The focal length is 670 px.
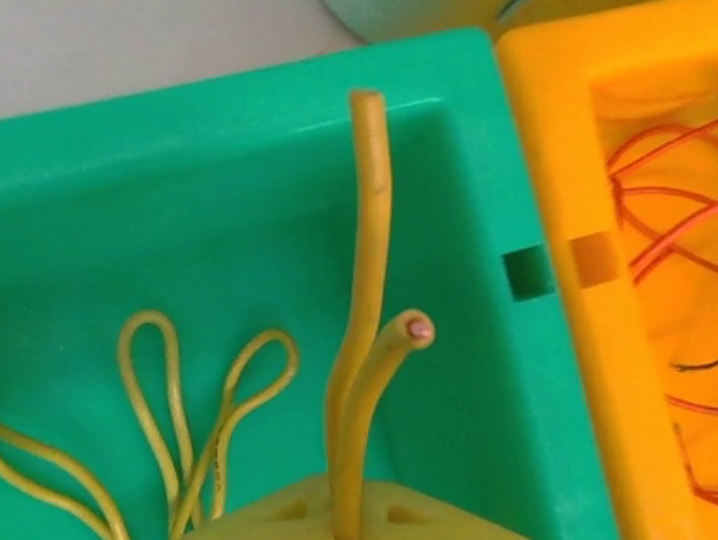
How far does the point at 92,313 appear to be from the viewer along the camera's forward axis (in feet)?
0.476

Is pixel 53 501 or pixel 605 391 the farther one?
pixel 53 501

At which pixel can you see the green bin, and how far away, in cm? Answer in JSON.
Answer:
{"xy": [140, 185], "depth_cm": 8.7}

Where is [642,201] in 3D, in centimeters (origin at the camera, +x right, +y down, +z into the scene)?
(7.7, -1.9, 18.3)

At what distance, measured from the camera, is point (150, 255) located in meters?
0.149

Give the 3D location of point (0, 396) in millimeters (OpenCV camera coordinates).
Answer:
(-76, 27, 140)

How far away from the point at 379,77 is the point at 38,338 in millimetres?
98

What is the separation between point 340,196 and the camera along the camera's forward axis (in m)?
0.140

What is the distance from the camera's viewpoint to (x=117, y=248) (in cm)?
13.1

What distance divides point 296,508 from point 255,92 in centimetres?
5.2

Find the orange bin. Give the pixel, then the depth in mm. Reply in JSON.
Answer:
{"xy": [681, 14], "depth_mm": 100}

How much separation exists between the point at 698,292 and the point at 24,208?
171 millimetres

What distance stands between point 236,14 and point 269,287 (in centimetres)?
6.7

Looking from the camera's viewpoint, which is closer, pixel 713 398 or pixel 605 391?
pixel 605 391

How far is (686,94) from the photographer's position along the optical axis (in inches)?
5.30

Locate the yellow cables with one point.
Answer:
(163,405)

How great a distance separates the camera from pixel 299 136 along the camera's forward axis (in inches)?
3.40

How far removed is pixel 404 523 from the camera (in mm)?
77

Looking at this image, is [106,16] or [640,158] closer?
[106,16]

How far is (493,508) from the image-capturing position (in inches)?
4.26
